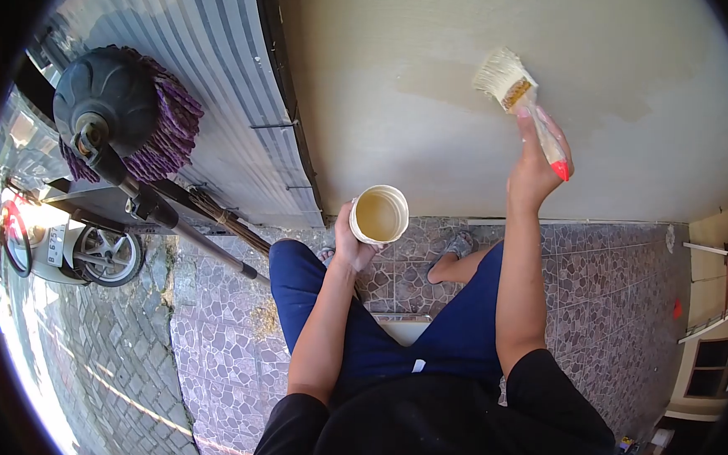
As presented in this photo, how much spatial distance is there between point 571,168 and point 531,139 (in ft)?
0.22

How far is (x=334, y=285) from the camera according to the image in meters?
0.45

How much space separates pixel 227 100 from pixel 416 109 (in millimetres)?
278

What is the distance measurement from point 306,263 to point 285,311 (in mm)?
108

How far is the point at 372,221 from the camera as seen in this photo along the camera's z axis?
18.59 inches

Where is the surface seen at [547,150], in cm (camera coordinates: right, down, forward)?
(22.7, -9.5, 24.8)

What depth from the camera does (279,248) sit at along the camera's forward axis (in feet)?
1.70

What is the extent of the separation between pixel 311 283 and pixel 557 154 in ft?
1.47

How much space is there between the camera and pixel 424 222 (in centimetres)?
106.3

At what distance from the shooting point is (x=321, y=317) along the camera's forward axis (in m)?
0.43

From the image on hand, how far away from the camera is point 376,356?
450mm

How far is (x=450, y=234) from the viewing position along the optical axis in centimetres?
103.9

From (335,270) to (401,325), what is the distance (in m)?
0.21

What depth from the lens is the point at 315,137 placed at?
0.47 metres

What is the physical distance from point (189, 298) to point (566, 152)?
1369 millimetres

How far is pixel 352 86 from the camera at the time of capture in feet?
1.06

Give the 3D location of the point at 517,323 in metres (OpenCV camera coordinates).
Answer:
(0.232, 0.149, 0.322)

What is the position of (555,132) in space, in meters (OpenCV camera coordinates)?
(0.230, -0.115, 0.230)
